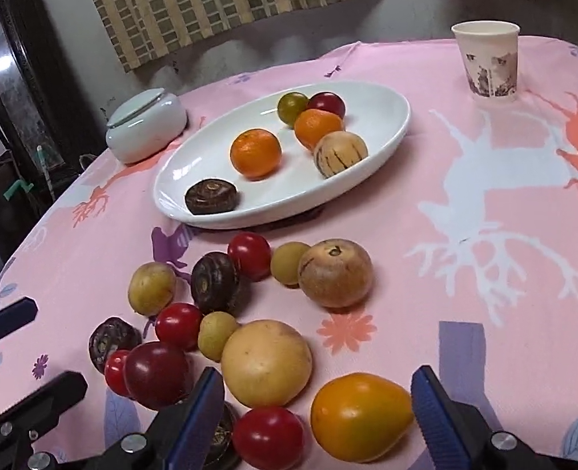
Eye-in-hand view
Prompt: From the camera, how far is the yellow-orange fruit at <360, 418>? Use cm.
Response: About 11.6 centimeters

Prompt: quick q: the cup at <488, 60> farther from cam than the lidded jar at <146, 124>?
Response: No

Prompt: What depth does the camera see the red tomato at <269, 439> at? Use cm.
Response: About 12.8 centimeters

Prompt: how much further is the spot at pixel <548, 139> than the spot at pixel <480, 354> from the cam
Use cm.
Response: About 8.9 centimeters

